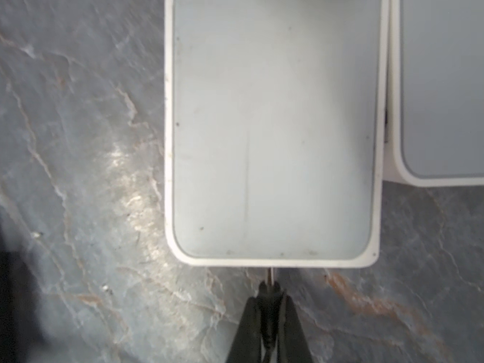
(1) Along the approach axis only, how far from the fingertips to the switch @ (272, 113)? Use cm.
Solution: About 1.8 cm.
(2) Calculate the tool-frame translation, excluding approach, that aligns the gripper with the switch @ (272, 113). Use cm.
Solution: Right by 0.3 cm / up by 6.7 cm.
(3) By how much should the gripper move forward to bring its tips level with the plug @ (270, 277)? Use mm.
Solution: About 10 mm.
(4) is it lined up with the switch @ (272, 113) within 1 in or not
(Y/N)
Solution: N.
